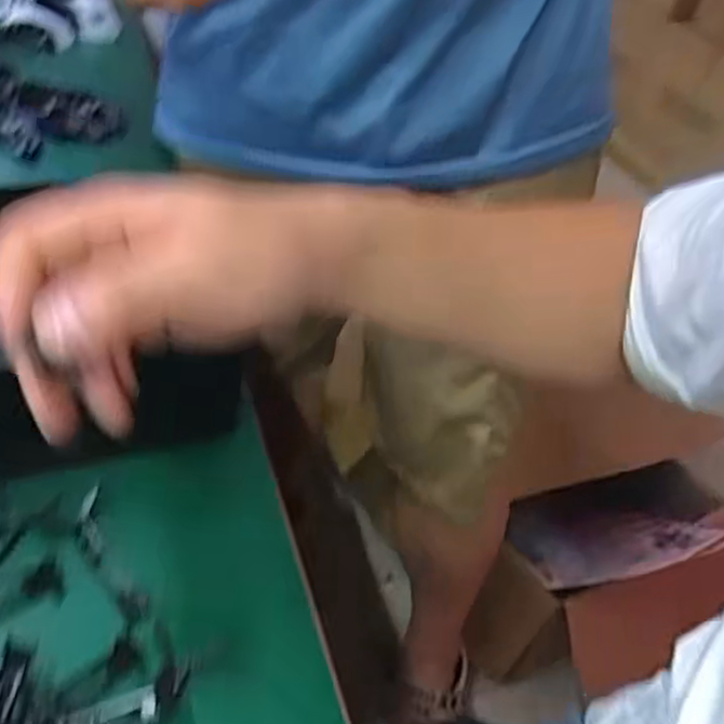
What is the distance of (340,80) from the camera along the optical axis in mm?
584

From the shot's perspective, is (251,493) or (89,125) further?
(89,125)

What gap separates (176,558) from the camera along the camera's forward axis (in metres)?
0.448

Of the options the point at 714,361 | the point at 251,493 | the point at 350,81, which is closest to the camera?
the point at 714,361

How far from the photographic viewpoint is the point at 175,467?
0.456 metres

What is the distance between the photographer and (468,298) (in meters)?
0.402

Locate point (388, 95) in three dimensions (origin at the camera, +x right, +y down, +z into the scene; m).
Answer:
(0.019, -0.204, 0.576)

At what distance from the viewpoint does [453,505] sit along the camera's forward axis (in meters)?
0.828

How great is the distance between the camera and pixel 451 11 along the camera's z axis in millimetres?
548

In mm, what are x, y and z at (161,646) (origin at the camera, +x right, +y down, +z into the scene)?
(-96, 136, 363)

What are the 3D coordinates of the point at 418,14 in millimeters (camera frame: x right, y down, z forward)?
(41, -254, 548)

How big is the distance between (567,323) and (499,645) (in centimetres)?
83.1

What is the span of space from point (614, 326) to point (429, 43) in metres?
0.264

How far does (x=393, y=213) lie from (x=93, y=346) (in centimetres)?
16.6

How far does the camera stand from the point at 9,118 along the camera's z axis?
2.264ft

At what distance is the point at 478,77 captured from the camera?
583 millimetres

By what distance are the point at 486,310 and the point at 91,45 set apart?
747 millimetres

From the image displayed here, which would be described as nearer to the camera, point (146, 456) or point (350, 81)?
point (146, 456)

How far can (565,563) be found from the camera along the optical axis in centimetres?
108.3

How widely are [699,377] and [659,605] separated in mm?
685

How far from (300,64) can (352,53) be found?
4.3 cm

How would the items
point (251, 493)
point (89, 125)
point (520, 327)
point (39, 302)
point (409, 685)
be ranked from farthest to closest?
1. point (409, 685)
2. point (89, 125)
3. point (251, 493)
4. point (520, 327)
5. point (39, 302)

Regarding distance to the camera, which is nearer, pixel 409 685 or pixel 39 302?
pixel 39 302
